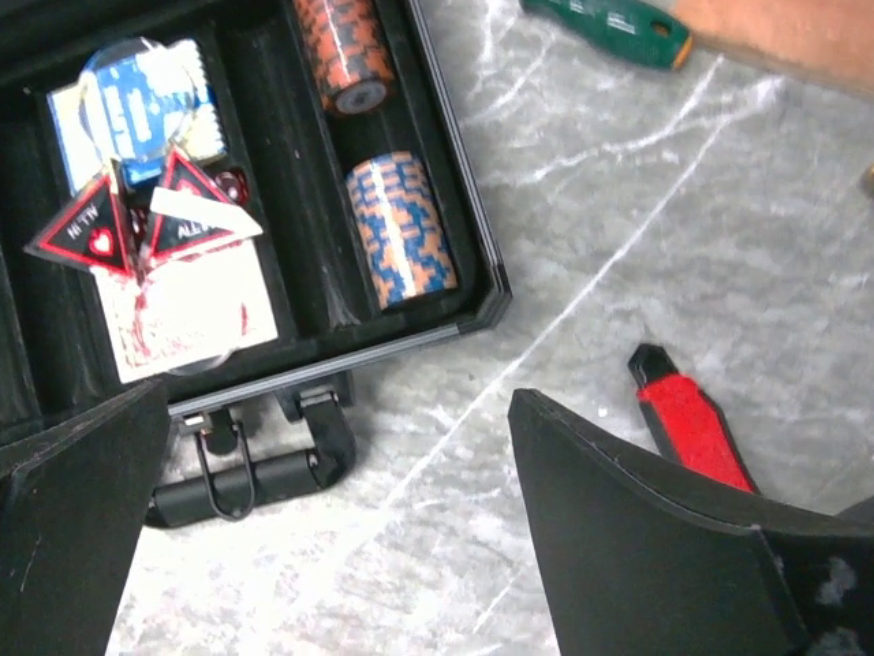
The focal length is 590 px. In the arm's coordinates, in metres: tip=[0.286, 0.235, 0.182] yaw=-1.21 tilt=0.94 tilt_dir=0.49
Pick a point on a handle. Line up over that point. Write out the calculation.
Handle: pixel (247, 472)
Going straight down, the gripper lands at: (408, 380)
Offset right in the picture ≈ -0.081 m
Offset up in the picture ≈ -0.047 m
Picture right, in the arm's axes = (cos(yaw), sin(yaw)) = (cos(-1.21), sin(-1.21)) = (0.353, -0.936)
Picture up, in the arm's axes = (-sin(yaw), cos(yaw)) = (0.936, 0.353)
Move = offset right * picture right + offset up * picture up = -0.081 * (0.353, -0.936) + (-0.047) * (0.936, 0.353) = (-0.073, 0.059) m
New position = tip + move = (0.286, 0.235) + (-0.073, 0.059) = (0.213, 0.294) m
Length of the move = sqrt((-0.073)^2 + 0.059^2) = 0.094 m
Already lined up (within 0.02 m)? 0.094 >= 0.02, so no
